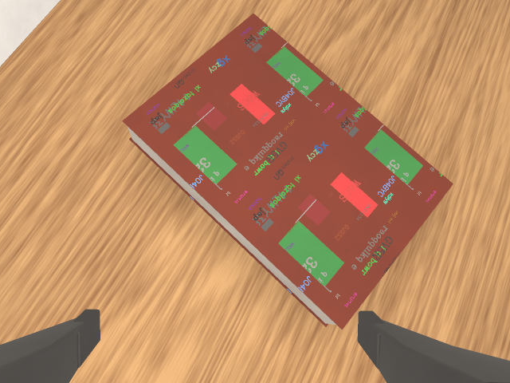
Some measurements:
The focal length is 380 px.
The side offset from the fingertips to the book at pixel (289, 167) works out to 4.2 cm to the right.
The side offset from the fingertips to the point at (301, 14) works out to 6.5 cm to the right.
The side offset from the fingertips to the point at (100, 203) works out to 9.5 cm to the left.
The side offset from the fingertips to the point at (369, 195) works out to 9.9 cm to the right.
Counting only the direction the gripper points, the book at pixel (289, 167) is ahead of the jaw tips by 12.1 cm.
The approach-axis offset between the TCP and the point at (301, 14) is 20.9 cm.
